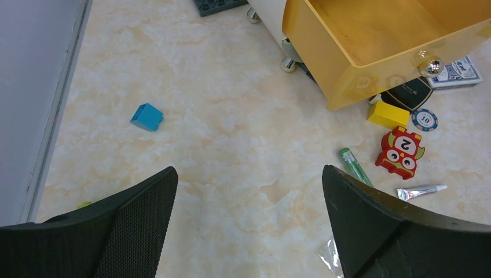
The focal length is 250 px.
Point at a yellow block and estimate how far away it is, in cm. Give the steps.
Location: (389, 116)
Endpoints: (385, 126), (392, 105)
Span in the image = sqrt((392 - 385)^2 + (126 - 105)^2) = 22 px
Real span: about 3.3 cm
Distance from the camera = focal length * real span / span in the image = 250 * 3.3 / 22 = 37.5 cm
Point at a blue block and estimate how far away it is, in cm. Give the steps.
Location: (147, 118)
Endpoints: (136, 111), (158, 124)
Span in the image = sqrt((158 - 136)^2 + (124 - 111)^2) = 26 px
Real span: about 3.6 cm
Distance from the camera = focal length * real span / span in the image = 250 * 3.6 / 26 = 34.6 cm
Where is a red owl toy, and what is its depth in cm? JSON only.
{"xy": [403, 152], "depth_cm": 35.7}
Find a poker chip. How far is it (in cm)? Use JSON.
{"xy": [423, 117], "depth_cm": 39.5}
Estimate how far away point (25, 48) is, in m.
0.40
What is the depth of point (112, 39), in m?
0.45
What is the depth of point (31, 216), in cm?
36.5
